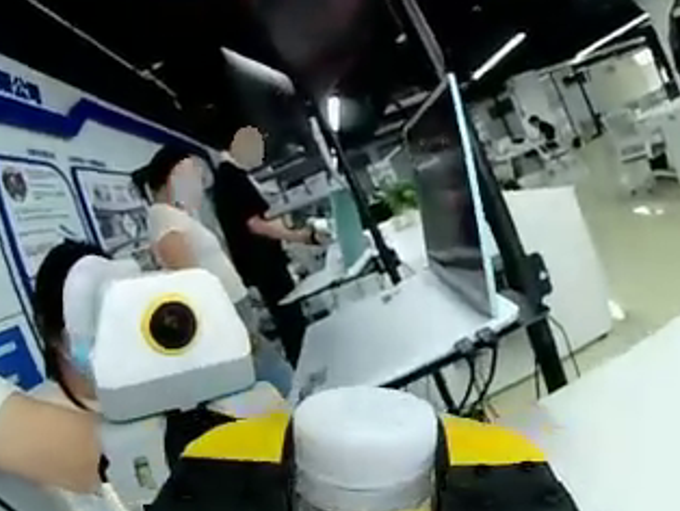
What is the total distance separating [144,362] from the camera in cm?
18.0

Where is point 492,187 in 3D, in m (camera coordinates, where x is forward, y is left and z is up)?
(0.576, -0.202, 0.089)

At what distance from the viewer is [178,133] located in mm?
4544

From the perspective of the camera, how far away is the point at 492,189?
576mm

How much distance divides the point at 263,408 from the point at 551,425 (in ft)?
1.27

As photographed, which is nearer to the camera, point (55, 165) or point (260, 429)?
point (260, 429)

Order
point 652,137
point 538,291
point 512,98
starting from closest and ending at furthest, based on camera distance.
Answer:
point 538,291 → point 652,137 → point 512,98

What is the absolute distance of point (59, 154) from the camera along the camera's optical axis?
2.27m

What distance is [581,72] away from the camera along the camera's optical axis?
4.67 m

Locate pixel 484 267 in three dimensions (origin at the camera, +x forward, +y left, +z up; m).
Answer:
(0.437, -0.142, -0.013)

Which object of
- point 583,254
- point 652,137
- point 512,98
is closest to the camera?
point 583,254

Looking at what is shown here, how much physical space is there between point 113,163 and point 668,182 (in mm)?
5095

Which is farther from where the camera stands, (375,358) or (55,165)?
(55,165)

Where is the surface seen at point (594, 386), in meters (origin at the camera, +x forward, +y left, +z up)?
(0.478, -0.306, -0.166)

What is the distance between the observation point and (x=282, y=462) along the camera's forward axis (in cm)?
8.7

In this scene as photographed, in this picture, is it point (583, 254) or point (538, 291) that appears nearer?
point (538, 291)

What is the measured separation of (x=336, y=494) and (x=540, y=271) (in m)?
0.56

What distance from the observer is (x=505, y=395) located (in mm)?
2008

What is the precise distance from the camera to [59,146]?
7.551ft

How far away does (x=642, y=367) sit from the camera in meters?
0.46

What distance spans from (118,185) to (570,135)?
188.73 inches

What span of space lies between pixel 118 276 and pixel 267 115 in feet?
4.13

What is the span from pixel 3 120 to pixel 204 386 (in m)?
2.39
